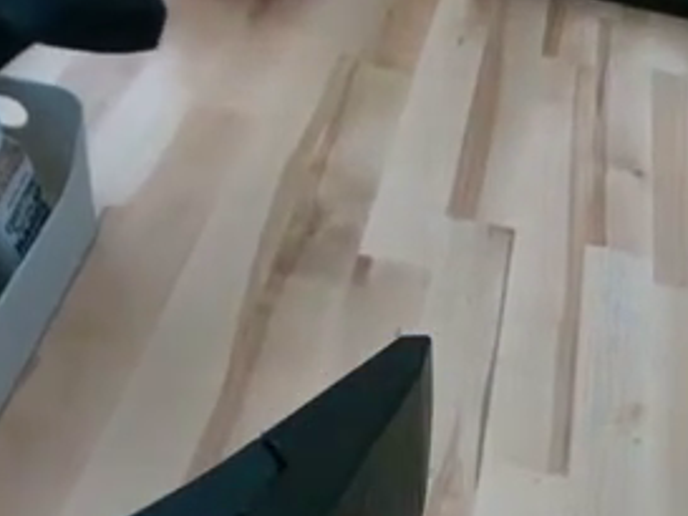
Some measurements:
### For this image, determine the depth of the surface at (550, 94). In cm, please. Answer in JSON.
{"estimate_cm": 57.7}

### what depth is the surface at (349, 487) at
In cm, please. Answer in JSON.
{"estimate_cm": 6.9}

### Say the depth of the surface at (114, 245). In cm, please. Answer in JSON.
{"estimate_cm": 47.8}

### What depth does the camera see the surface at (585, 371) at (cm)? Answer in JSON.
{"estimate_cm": 42.8}

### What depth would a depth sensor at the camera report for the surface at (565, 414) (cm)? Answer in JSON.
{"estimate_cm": 41.3}

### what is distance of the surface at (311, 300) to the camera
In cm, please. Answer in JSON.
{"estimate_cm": 45.6}

